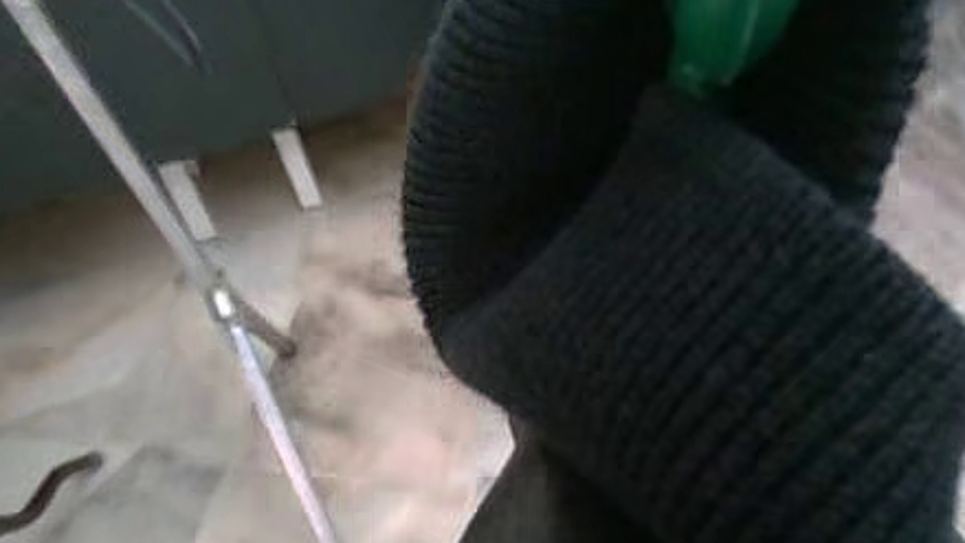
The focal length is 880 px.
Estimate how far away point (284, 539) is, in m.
0.986
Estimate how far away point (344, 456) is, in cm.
106.7
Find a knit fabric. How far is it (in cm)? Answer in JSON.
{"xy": [649, 267], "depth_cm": 6.1}
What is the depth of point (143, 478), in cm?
105.8
